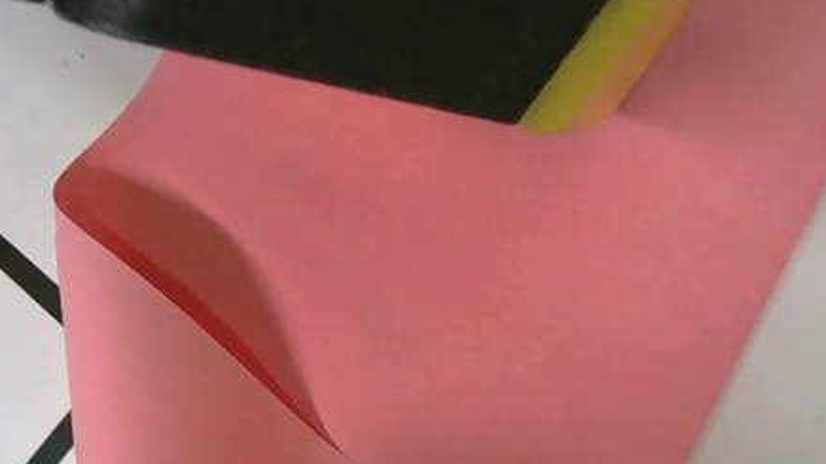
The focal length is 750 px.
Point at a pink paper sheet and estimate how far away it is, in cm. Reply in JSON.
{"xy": [502, 317], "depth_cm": 10.3}
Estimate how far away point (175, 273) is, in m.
0.11
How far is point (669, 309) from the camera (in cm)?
9.9
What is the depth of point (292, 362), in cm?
10.6
